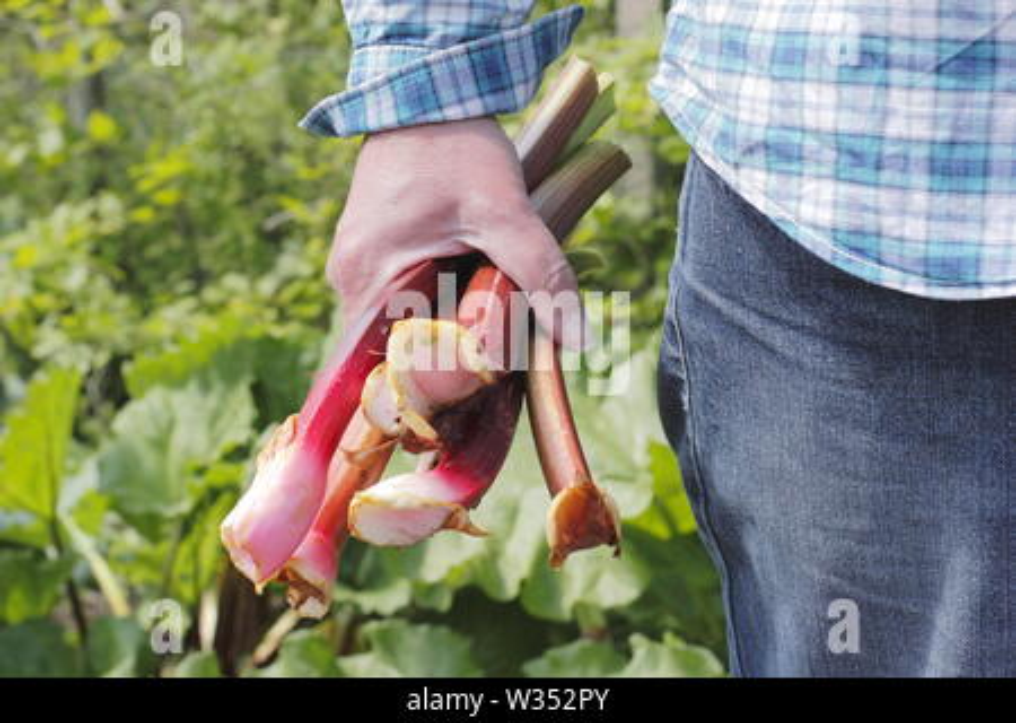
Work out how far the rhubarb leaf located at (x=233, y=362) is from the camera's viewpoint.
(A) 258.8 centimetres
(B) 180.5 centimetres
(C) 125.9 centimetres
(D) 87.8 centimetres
B

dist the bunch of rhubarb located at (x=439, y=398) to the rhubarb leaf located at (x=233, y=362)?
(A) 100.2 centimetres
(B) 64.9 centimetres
A

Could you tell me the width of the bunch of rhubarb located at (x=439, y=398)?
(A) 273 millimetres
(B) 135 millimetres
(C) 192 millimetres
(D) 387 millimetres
B

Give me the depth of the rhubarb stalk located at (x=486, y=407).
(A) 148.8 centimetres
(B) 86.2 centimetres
B

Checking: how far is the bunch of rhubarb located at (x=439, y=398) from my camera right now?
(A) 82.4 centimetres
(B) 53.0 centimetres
A

